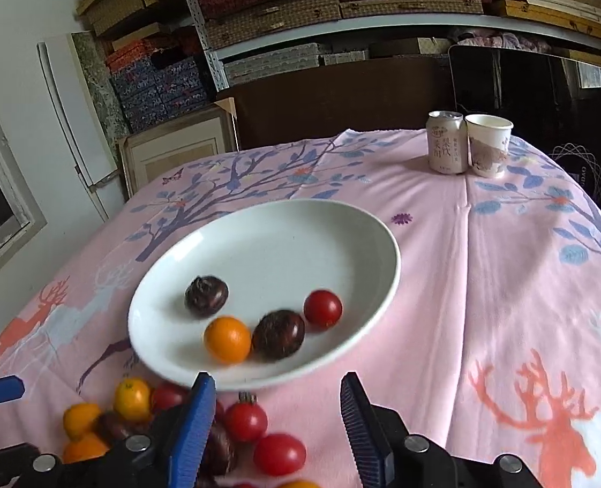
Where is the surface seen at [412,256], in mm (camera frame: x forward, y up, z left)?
(319, -10, -112)

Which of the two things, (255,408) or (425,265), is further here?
(425,265)

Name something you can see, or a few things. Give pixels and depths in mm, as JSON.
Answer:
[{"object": "pink tabletop", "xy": [518, 265], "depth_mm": 269}]

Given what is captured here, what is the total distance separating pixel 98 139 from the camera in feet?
4.553

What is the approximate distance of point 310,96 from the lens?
1213 millimetres

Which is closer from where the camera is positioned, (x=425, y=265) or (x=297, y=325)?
(x=297, y=325)

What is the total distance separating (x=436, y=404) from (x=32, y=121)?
5.461ft

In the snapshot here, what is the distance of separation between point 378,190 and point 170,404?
0.377 meters

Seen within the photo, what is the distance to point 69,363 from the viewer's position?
0.287 metres

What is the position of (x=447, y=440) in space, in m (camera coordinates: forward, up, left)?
(0.161, -0.115, -0.093)

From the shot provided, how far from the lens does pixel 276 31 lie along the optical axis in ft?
3.619

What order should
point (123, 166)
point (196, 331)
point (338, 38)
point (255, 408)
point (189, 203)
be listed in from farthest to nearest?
point (123, 166), point (338, 38), point (189, 203), point (196, 331), point (255, 408)

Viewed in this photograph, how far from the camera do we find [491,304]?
0.791 feet

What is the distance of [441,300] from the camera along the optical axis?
10.28 inches

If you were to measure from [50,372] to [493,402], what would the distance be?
0.437m

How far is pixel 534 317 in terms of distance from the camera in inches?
8.52

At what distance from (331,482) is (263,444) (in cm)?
4.7

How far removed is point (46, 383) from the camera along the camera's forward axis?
10.41 inches
